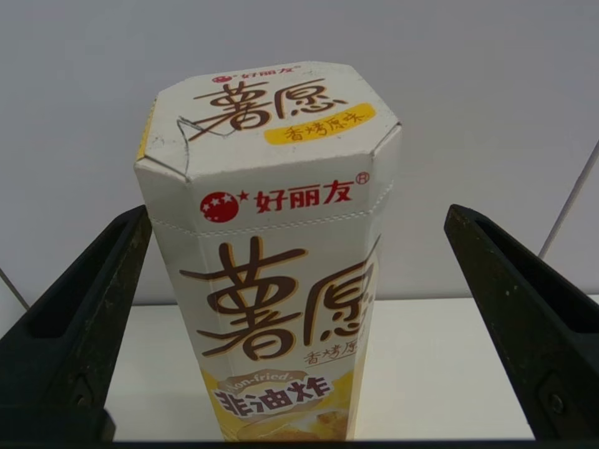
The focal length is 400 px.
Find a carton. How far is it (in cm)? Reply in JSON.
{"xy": [266, 166], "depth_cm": 8.0}
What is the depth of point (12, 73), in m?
0.21
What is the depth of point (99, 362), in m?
0.08
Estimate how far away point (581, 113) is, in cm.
20.7
